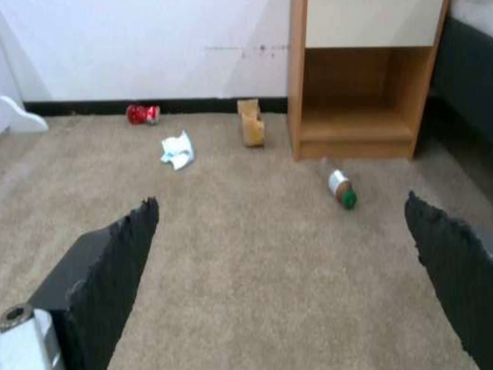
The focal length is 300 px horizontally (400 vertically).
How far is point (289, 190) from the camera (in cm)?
89.5
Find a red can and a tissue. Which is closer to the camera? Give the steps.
Red can: at (143, 113), depth ~ 115.8 cm
Tissue: at (177, 150), depth ~ 101.0 cm
Comparison: 101.0 < 115.8
Closer to the camera: tissue
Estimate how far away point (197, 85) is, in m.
1.199
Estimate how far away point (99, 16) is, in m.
1.082
